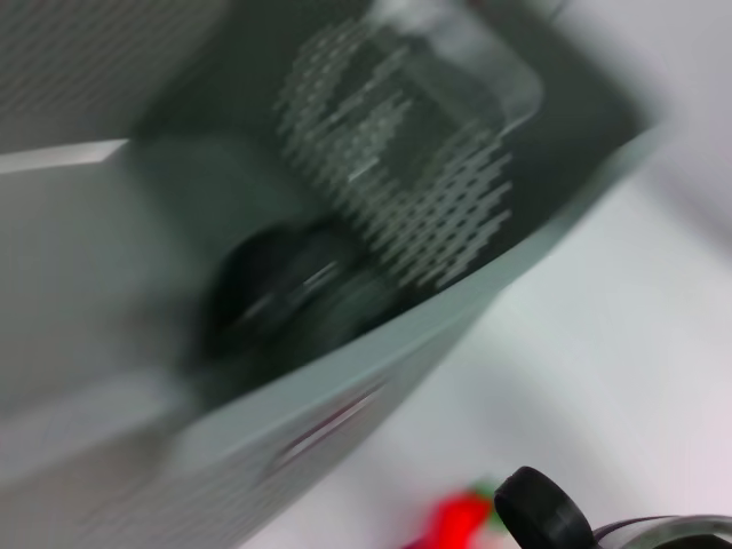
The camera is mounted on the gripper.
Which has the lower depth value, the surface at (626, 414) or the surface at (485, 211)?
the surface at (485, 211)
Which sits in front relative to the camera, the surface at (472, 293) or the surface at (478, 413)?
the surface at (472, 293)
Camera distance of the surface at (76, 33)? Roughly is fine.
35cm
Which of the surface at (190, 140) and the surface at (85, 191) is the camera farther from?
the surface at (190, 140)
